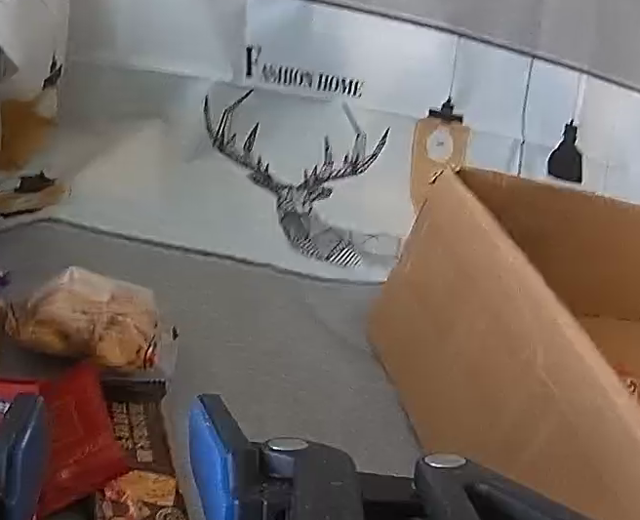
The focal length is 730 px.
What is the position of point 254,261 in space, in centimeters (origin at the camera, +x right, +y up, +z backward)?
(-5.0, -0.1, -54.4)

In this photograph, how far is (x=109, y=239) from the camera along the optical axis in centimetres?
50.0

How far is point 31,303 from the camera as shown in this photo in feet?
1.16

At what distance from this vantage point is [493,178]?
0.47 metres

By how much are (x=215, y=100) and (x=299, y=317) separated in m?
0.24

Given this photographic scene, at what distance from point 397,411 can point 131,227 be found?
0.23 m

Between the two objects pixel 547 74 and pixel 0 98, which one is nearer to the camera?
pixel 0 98

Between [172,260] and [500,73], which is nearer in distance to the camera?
[172,260]

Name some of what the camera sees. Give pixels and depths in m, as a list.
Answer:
- deer-print cloth (340, 52): 0.678 m
- dark brown bar (144, 491): 0.306 m
- red packet (81, 443): 0.305 m
- open cardboard box (516, 364): 0.361 m

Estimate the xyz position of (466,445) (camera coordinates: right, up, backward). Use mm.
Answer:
(85, -101, -390)

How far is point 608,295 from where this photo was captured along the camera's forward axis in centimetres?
57.8

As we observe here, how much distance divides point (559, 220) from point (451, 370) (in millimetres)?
167

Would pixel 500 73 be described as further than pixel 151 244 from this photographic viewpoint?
Yes

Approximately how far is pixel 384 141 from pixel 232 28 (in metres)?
0.19

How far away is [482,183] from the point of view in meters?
0.47

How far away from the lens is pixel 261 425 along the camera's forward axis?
15.63 inches

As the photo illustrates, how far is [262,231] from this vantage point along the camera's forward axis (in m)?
0.59

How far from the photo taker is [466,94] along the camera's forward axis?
734 millimetres
